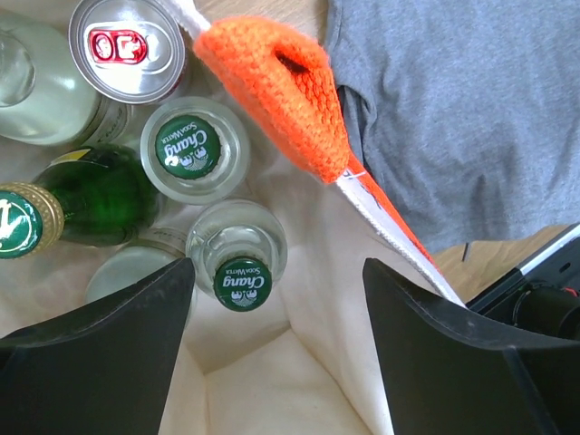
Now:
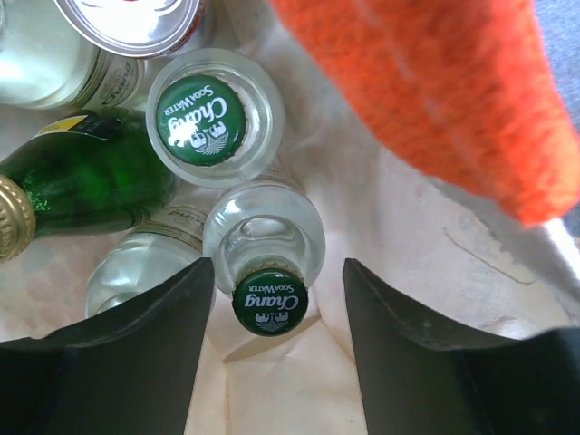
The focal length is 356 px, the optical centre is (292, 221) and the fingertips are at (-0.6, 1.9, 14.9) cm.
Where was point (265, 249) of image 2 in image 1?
[238, 246]
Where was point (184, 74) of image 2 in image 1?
[172, 115]
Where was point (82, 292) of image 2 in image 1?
[79, 300]
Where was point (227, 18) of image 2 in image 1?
[202, 74]
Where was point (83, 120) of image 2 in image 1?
[88, 152]
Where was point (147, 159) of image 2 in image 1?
[137, 184]
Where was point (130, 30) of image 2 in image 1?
[130, 84]
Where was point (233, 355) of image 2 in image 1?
[211, 367]
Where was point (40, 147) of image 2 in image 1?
[58, 172]
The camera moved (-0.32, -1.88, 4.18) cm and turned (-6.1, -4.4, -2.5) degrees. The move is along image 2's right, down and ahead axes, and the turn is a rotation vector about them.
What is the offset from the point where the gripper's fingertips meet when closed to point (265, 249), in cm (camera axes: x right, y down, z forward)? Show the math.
Match in image 1: (238, 246)
Lens distortion: small
Without the rotation = (238, 246) rotated by (6.1, 4.4, 2.5) degrees = (266, 206)
Parallax in y = 206 − 249 = -43 px
Pixels from centre = 206 − 221 = -15 px
Depth = (focal length × move down − pixels from centre × move ahead) ÷ parallax = (356 × (-1.88) − (-15) × 4.18) ÷ (-43) = (-669.28 − (-62.7)) ÷ (-43) = -606.58 ÷ (-43) = 14.1 cm
Right of the camera = (x − centre x) × depth ÷ focal length = (265 − 292) × 14.1 ÷ 356 = -1.1 cm
Down from the camera = (y − centre y) × depth ÷ focal length = (249 − 221) × 14.1 ÷ 356 = 1.1 cm
From the fingertips = (right, down, depth) − fingertips = (-1.1, 1.1, 14.1) − (-0.6, 1.9, 14.9) = (-0.5, -0.8, -0.8) cm
Between the fingers? maybe
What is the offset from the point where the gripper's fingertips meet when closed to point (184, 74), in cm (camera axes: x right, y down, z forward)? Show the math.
Match in image 1: (172, 115)
Lens distortion: small
Without the rotation = (172, 115) rotated by (6.1, 4.4, 2.5) degrees = (203, 70)
Parallax in x = 203 − 184 = 19 px
Pixels from centre = 203 − 292 = -89 px
Depth = (focal length × move right − pixels from centre × move ahead) ÷ parallax = (356 × (-0.32) − (-89) × 4.18) ÷ 19 = (-113.92 − (-372.02)) ÷ 19 = 258.1 ÷ 19 = 13.6 cm
Right of the camera = (x − centre x) × depth ÷ focal length = (184 − 292) × 13.6 ÷ 356 = -4.1 cm
Down from the camera = (y − centre y) × depth ÷ focal length = (74 − 221) × 13.6 ÷ 356 = -5.6 cm
From the fingertips = (right, down, depth) − fingertips = (-4.1, -5.6, 13.6) − (-0.6, 1.9, 14.9) = (-3.5, -7.5, -1.3) cm
Between the fingers? no
